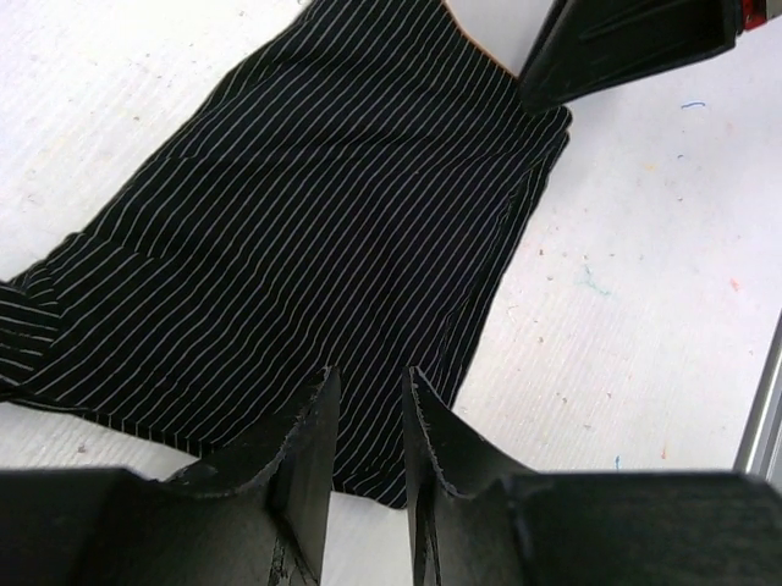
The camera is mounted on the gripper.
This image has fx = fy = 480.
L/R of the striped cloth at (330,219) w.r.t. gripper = left
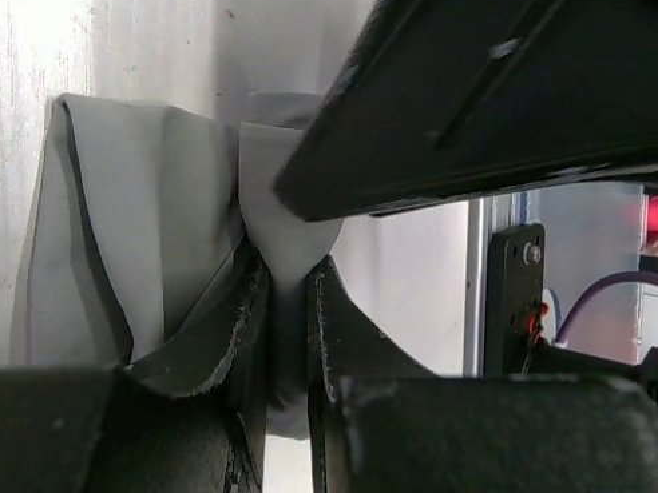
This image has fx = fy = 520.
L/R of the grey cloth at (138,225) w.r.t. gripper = left
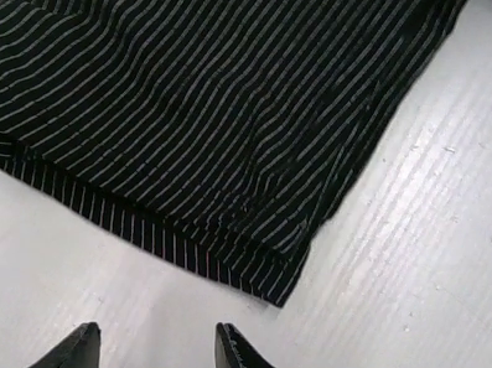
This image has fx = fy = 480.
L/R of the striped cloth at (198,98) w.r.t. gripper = right
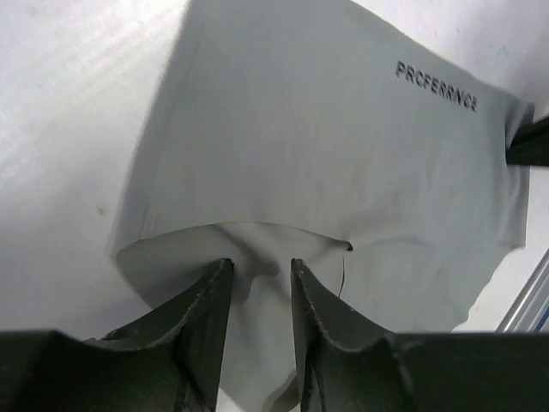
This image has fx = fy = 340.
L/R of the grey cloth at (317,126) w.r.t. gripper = right
